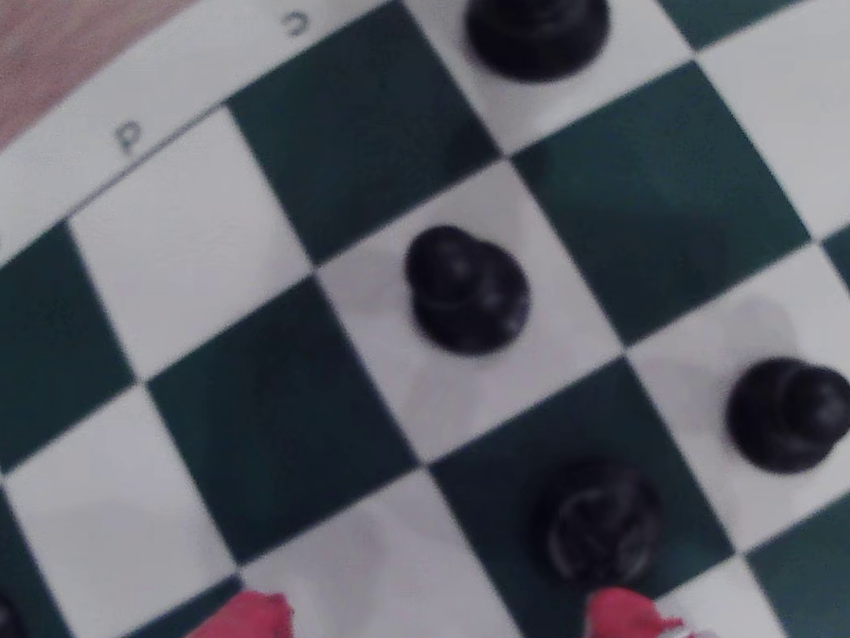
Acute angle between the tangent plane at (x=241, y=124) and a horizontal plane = 0 deg
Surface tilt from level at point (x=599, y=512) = 4 deg
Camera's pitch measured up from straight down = 13 deg
